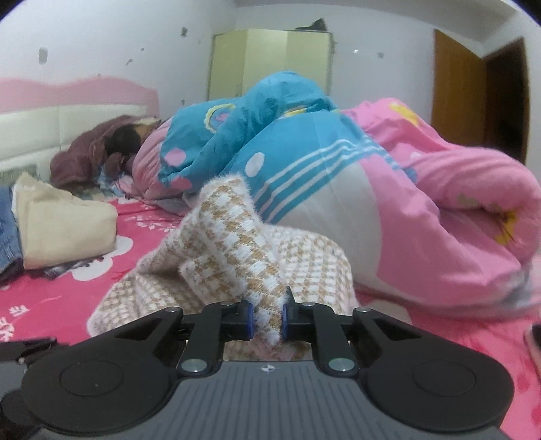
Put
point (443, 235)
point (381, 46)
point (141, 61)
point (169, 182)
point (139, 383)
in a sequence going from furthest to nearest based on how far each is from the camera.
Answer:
point (381, 46)
point (141, 61)
point (169, 182)
point (443, 235)
point (139, 383)

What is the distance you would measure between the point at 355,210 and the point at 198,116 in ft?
1.765

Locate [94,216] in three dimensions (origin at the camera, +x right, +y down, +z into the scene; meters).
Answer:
(-0.422, -0.035, 0.502)

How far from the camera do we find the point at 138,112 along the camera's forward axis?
4.027 ft

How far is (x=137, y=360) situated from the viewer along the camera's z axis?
0.173 feet

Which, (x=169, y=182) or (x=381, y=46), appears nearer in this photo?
(x=169, y=182)

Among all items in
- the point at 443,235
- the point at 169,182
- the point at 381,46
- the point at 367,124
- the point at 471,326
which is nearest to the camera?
the point at 443,235

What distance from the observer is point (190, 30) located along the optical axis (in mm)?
1493

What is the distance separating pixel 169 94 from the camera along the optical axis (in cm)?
154.7

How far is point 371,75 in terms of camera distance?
187.7 centimetres

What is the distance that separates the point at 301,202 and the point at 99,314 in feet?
1.150

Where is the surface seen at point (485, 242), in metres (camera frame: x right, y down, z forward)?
(0.409, 0.021, 0.350)

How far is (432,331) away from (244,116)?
62.2cm

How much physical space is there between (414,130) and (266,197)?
40.8 cm

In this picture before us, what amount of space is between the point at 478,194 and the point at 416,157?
0.484ft

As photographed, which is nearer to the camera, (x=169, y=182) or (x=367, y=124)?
(x=367, y=124)

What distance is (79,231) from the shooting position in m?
0.451

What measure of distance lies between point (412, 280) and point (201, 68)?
224.0 centimetres

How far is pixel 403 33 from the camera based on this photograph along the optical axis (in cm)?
156.9

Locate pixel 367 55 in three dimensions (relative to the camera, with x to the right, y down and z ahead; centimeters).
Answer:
(91.4, -163.9, 180.5)

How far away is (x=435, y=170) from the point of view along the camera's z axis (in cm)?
38.5

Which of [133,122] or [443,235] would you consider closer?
[443,235]

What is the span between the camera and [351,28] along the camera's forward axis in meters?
1.723
